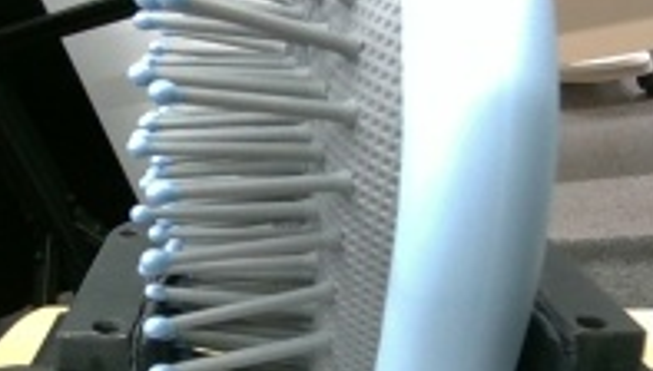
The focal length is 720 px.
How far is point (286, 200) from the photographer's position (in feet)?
0.279

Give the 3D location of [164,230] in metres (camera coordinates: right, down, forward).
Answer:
(-0.020, 0.005, 0.086)

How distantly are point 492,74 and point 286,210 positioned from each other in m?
0.030

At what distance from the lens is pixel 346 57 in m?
0.081

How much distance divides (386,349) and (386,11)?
0.112ft

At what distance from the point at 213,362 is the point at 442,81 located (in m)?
0.041

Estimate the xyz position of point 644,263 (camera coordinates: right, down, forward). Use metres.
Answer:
(0.558, 0.140, 1.326)

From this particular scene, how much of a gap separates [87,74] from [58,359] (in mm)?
1613

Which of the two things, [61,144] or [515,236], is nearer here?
[515,236]

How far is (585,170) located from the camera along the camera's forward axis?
1.614 meters

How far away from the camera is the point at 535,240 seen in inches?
2.75

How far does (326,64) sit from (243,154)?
0.046 feet

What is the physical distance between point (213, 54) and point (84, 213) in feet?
5.050

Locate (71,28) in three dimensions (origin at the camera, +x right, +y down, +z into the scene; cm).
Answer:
(-43.7, -26.8, 120.6)

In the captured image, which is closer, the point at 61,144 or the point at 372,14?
the point at 372,14

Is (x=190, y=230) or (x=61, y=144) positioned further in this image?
(x=61, y=144)

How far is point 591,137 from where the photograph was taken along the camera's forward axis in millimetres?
1711

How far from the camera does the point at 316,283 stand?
8.4 centimetres

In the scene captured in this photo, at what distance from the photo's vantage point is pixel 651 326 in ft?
1.217

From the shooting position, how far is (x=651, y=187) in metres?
1.494

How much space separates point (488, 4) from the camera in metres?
0.066
